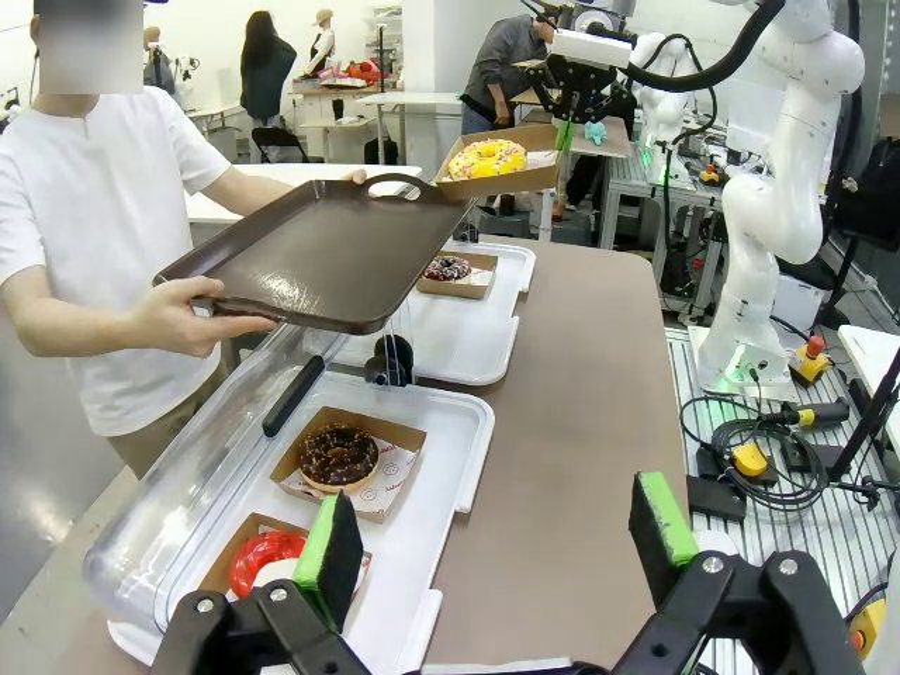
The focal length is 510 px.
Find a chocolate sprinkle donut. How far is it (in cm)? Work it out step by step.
Pixel: (339, 456)
Edge pixels: (300, 455), (377, 455)
Size in the image = 377 - 300 = 77 px
Real size ≈ 8.8 cm
Depth = focal length · real size / size in the image = 510 · 8.8 / 77 = 58.3 cm
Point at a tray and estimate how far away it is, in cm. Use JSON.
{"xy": [391, 618], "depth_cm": 42.5}
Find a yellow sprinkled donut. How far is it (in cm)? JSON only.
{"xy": [485, 158], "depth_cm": 58.4}
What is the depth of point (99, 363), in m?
0.606
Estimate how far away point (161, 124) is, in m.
0.606
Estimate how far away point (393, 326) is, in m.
0.811
